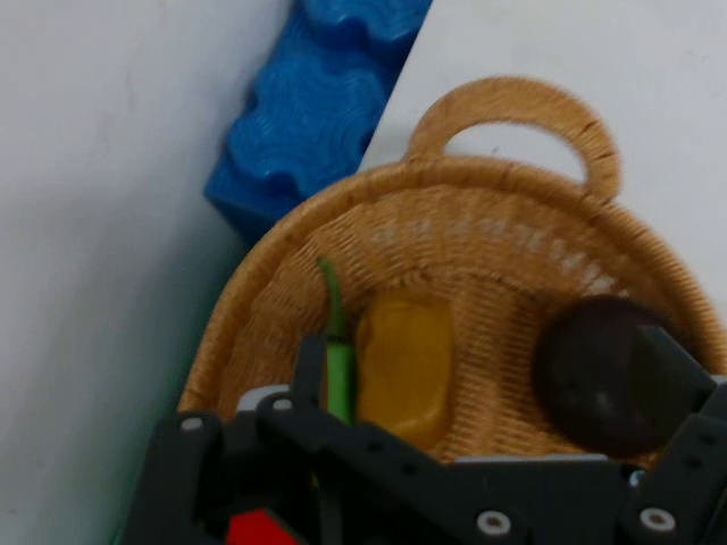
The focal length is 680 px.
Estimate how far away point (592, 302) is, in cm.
35.4
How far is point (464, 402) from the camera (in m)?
0.40
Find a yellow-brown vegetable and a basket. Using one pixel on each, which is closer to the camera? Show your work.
Yellow-brown vegetable: at (404, 337), depth ≈ 36.3 cm
Basket: at (503, 237), depth ≈ 41.0 cm
Comparison: 36.3 < 41.0
Answer: yellow-brown vegetable
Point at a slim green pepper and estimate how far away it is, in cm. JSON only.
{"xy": [339, 352], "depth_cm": 38.4}
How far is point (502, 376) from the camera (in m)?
0.40
